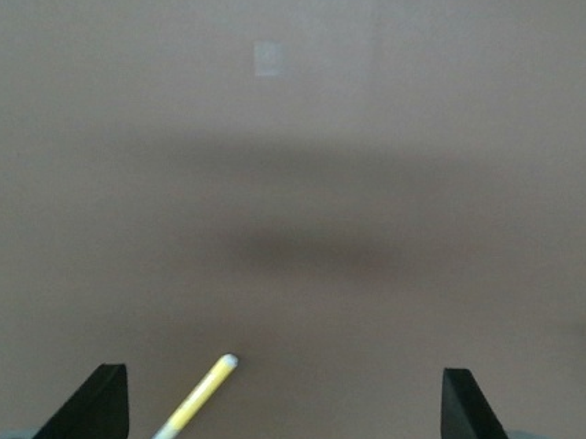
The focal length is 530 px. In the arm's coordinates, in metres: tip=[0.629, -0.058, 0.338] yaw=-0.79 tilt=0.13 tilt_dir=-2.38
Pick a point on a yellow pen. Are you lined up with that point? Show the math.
Yellow pen: at (225, 364)
Where the gripper would land: (309, 163)
Error right in the picture ≈ -0.088 m
Error up in the picture ≈ -0.200 m
Picture right, in the arm's axes = (cos(yaw), sin(yaw)) = (cos(-0.79), sin(-0.79)) = (0.704, -0.710)
Picture up, in the arm's axes = (-sin(yaw), cos(yaw)) = (0.710, 0.704)
Move = error right × picture right + error up × picture up = -0.088 × (0.704, -0.710) + (-0.200) × (0.710, 0.704) = (-0.204, -0.078) m
New position = tip + move = (0.629, -0.058) + (-0.204, -0.078) = (0.425, -0.136) m
Length of the move = √((-0.204)² + (-0.078)²) = 0.218 m
Lined up (within 0.02 m)? 0.218 ≥ 0.02, so no
